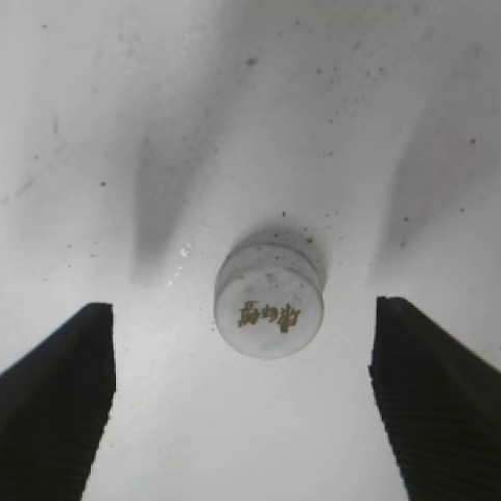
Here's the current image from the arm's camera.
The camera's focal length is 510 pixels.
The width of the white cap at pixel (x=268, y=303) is 1 inch.
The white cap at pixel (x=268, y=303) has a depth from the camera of 5 inches.
